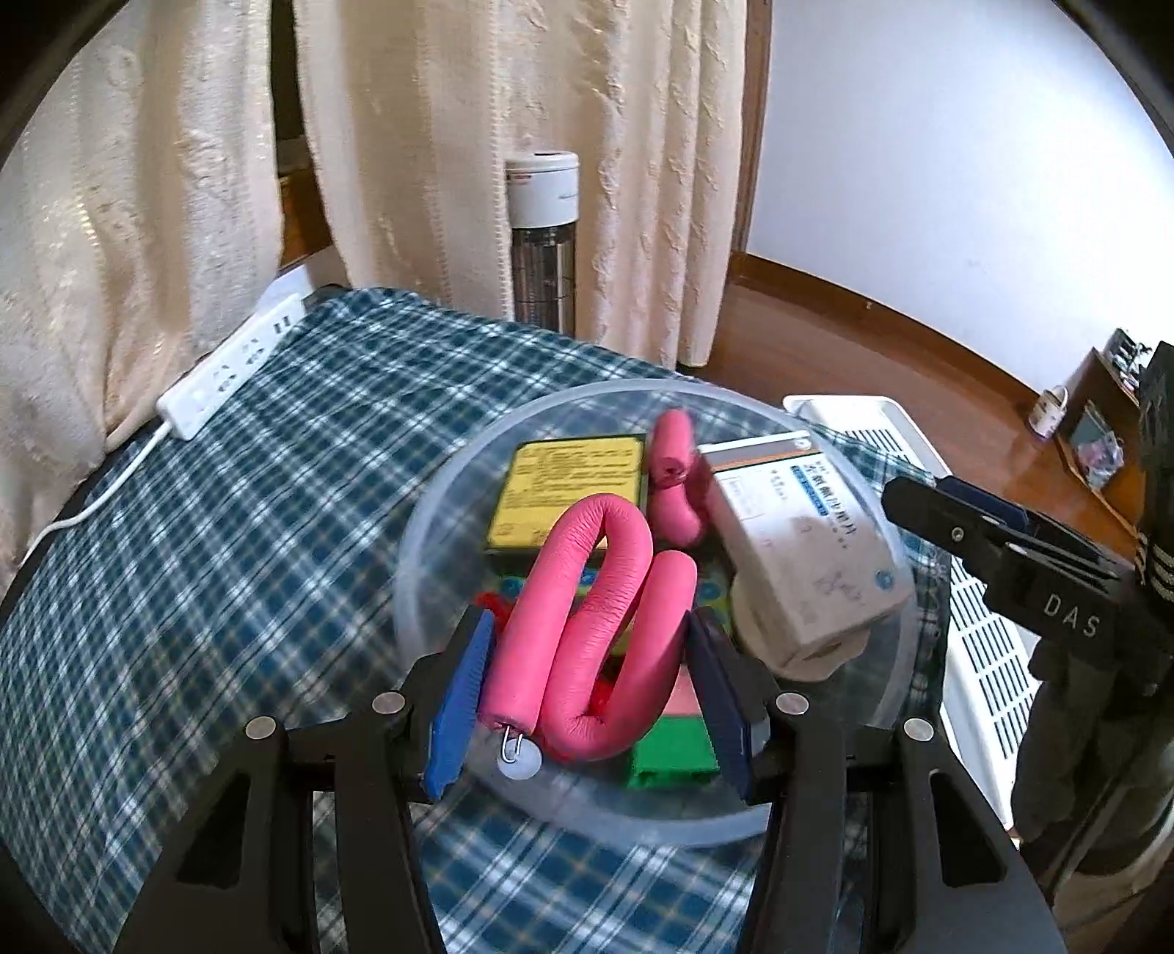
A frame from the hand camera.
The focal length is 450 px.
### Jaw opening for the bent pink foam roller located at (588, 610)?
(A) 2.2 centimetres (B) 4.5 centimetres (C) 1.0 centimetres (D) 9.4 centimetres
(B)

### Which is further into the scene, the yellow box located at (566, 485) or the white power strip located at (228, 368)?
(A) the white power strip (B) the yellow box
(A)

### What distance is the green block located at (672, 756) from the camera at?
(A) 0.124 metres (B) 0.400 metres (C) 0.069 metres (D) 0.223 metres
(A)

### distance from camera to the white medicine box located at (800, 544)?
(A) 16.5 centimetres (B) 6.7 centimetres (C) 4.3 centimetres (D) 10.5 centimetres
(A)

